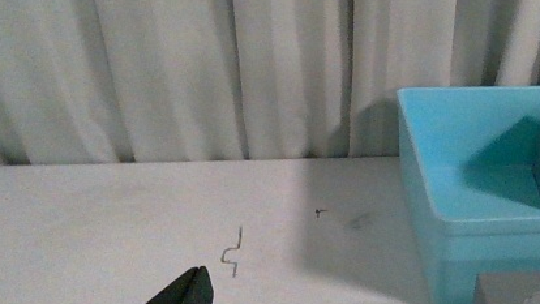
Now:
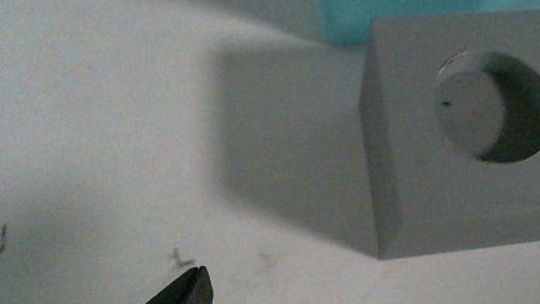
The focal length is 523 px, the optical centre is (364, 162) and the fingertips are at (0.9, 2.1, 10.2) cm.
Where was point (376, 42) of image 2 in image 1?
[482, 285]
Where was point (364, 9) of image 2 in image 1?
[467, 280]
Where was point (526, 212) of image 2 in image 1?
out of view
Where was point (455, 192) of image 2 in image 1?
out of view
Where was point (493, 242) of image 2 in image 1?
out of view
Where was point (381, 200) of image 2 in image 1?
out of view
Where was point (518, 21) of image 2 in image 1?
out of view
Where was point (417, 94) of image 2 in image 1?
out of view
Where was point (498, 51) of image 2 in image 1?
out of view
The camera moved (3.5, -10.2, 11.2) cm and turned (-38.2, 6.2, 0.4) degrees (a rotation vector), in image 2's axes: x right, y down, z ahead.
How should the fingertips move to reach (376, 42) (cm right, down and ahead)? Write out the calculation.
Match in image 1: (482, 285)
Lens distortion: small
Corrected for the turn = (482, 285) rotated by (38.2, -6.2, -0.4) degrees = (428, -81)
Disparity in y = -81 - 42 = -123 px
Pixels from centre = -81 - 162 = -243 px
Depth = (focal length · move down - pixels from centre · move ahead) / disparity = (523 · (-10.2) - (-243) · 11.2) / (-123) = (-5334.6 - (-2721.6)) / (-123) = -2613 / (-123) = 21.2 cm
Right of the camera = (x - centre x) · depth / focal length = (376 - 364) · 21.2 / 523 = 0.5 cm
Down from the camera = (y - centre y) · depth / focal length = (42 - 162) · 21.2 / 523 = -4.9 cm
Offset = (right, down, depth) - fingertips = (0.5, -4.9, 21.2) - (0.9, 2.1, 10.2) = (-0.4, -7.0, 11.0) cm
Is that point where the fingertips would close? no
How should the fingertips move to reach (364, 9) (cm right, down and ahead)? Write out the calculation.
Match in image 1: (467, 280)
Lens distortion: small
Corrected for the turn = (467, 280) rotated by (38.2, -6.2, -0.4) degrees = (412, -87)
Disparity in y = -87 - 9 = -96 px
Pixels from centre = -87 - 162 = -249 px
Depth = (focal length · move down - pixels from centre · move ahead) / disparity = (523 · (-10.2) - (-249) · 11.2) / (-96) = (-5334.6 - (-2788.8)) / (-96) = -2545.8 / (-96) = 26.5 cm
Right of the camera = (x - centre x) · depth / focal length = (364 - 364) · 26.5 / 523 = 0.0 cm
Down from the camera = (y - centre y) · depth / focal length = (9 - 162) · 26.5 / 523 = -7.8 cm
Offset = (right, down, depth) - fingertips = (0.0, -7.8, 26.5) - (0.9, 2.1, 10.2) = (-0.9, -9.9, 16.3) cm
Is that point where the fingertips would close? no
